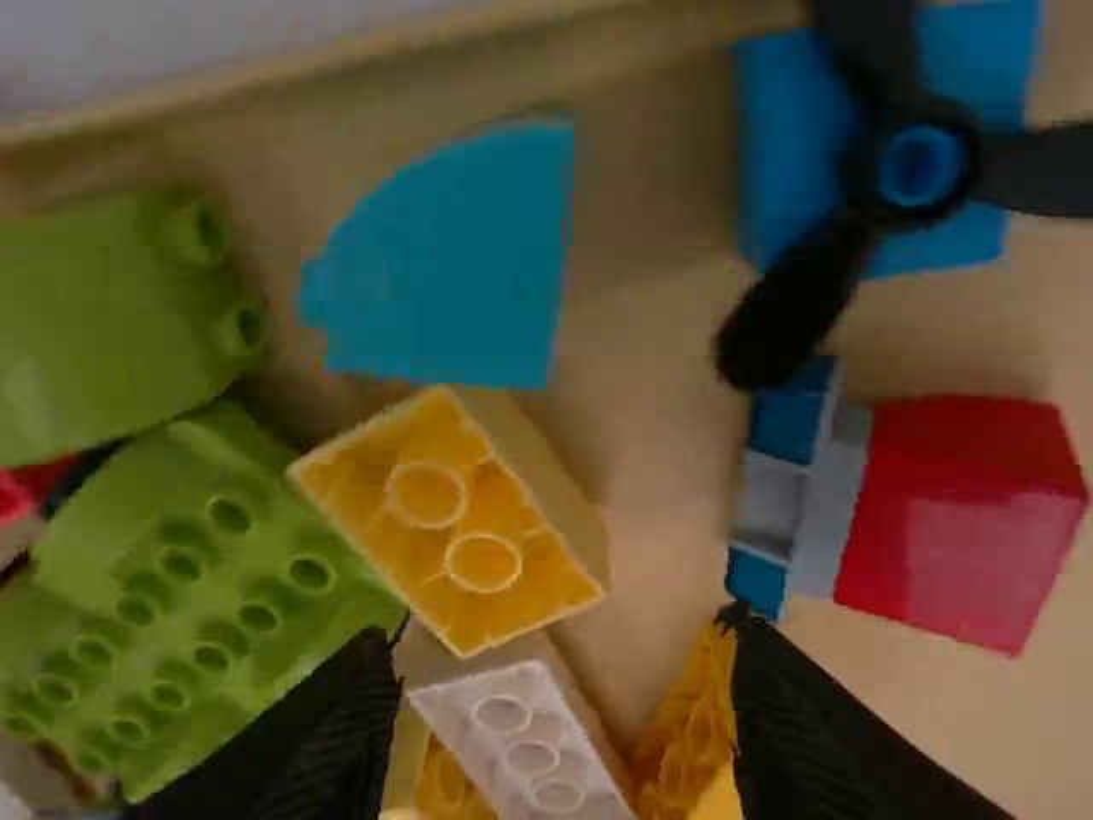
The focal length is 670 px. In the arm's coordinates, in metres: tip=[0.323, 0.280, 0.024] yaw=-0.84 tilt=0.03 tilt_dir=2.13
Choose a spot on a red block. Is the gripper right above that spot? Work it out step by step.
Red block: at (957, 521)
Going straight down, the gripper lands at: (567, 558)
Error right in the picture ≈ 0.061 m
Error up in the picture ≈ 0.013 m
Picture right, in the arm's axes = (cos(yaw), sin(yaw)) = (cos(-0.84), sin(-0.84)) = (0.667, -0.745)
Picture up, in the arm's axes = (-sin(yaw), cos(yaw)) = (0.745, 0.667)
Move = error right × picture right + error up × picture up = 0.061 × (0.667, -0.745) + 0.013 × (0.745, 0.667) = (0.050, -0.037) m
New position = tip + move = (0.323, 0.280) + (0.050, -0.037) = (0.373, 0.243) m
Distance to move = √(0.050² + (-0.037)²) = 0.062 m
Lined up (within 0.02 m)? 0.062 ≥ 0.02, so no
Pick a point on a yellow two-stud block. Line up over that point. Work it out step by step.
Yellow two-stud block: at (482, 533)
Going straight down, the gripper lands at: (567, 558)
Error right in the picture ≈ -0.015 m
Error up in the picture ≈ 0.006 m
Picture right, in the arm's axes = (cos(yaw), sin(yaw)) = (cos(-0.84), sin(-0.84)) = (0.667, -0.745)
Picture up, in the arm's axes = (-sin(yaw), cos(yaw)) = (0.745, 0.667)
Move = error right × picture right + error up × picture up = -0.015 × (0.667, -0.745) + 0.006 × (0.745, 0.667) = (-0.006, 0.015) m
New position = tip + move = (0.323, 0.280) + (-0.006, 0.015) = (0.317, 0.295) m
Distance to move = √((-0.006)² + 0.015²) = 0.016 m
Already lined up (within 0.02 m)? 0.016 < 0.02, so yes
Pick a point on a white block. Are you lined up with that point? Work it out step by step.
White block: at (521, 726)
Going straight down, the gripper lands at: (567, 558)
Error right in the picture ≈ -0.011 m
Error up in the picture ≈ -0.056 m
Picture right, in the arm's axes = (cos(yaw), sin(yaw)) = (cos(-0.84), sin(-0.84)) = (0.667, -0.745)
Picture up, in the arm's axes = (-sin(yaw), cos(yaw)) = (0.745, 0.667)
Move = error right × picture right + error up × picture up = -0.011 × (0.667, -0.745) + (-0.056) × (0.745, 0.667) = (-0.049, -0.029) m
New position = tip + move = (0.323, 0.280) + (-0.049, -0.029) = (0.274, 0.251) m
Distance to move = √((-0.049)² + (-0.029)²) = 0.057 m
Lined up (within 0.02 m)? 0.057 ≥ 0.02, so no
